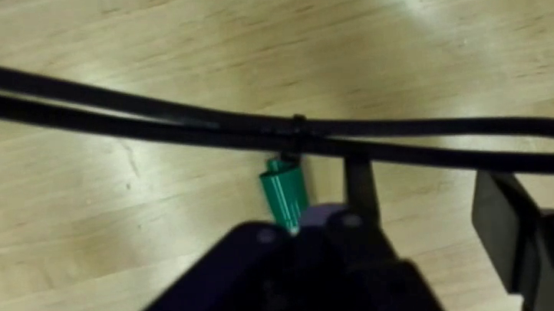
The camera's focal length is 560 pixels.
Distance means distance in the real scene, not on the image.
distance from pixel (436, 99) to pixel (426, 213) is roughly 49 millimetres
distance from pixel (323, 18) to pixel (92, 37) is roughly 96 millimetres
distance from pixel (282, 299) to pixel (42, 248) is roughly 171 millimetres
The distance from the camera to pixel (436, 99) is 229 millimetres.
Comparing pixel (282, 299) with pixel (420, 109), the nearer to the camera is pixel (282, 299).
